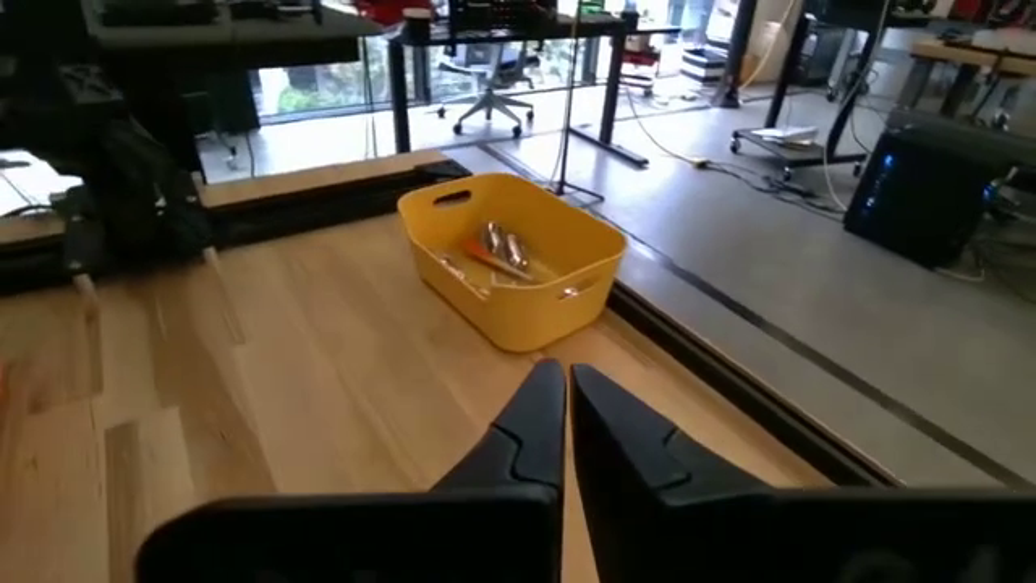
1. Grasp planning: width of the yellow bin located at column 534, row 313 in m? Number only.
0.221
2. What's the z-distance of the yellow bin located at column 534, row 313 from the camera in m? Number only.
0.418
